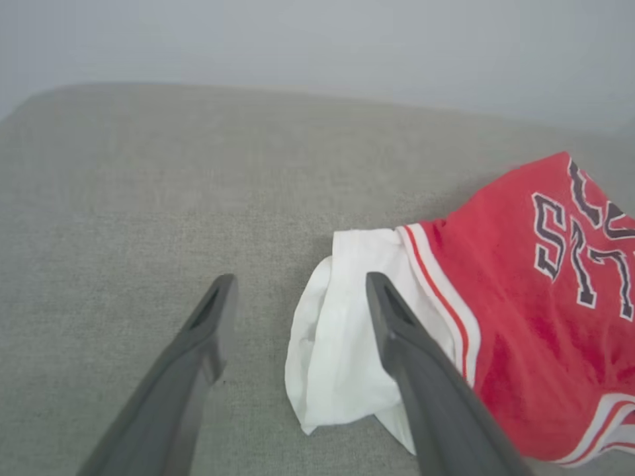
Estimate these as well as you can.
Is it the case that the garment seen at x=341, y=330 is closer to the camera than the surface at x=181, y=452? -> Nope.
